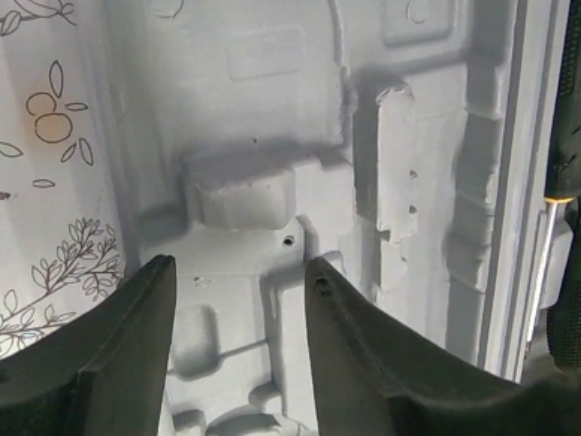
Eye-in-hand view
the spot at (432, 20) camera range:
162 millimeters.
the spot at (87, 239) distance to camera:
153 millimeters.
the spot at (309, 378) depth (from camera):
185 millimeters.
